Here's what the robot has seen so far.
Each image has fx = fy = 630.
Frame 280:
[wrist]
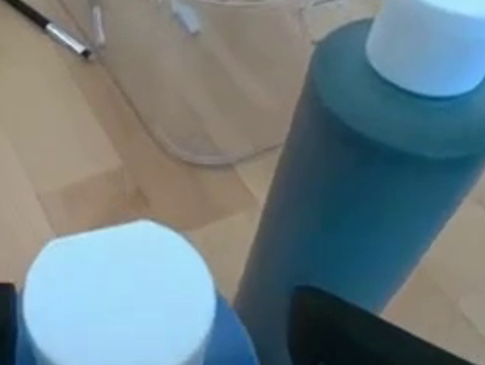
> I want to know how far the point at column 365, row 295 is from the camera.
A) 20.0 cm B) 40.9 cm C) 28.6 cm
A
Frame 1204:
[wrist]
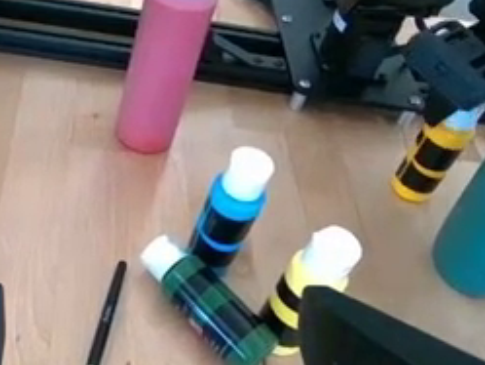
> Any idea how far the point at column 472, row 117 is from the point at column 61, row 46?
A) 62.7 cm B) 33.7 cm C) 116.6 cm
B
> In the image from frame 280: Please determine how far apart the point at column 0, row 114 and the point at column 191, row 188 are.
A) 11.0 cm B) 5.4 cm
A
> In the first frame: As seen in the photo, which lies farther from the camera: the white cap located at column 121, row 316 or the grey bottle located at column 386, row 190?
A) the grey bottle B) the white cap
A
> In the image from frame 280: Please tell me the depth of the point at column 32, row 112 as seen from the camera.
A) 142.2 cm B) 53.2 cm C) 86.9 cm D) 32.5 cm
D
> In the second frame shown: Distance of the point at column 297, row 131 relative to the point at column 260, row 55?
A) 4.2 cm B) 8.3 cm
B
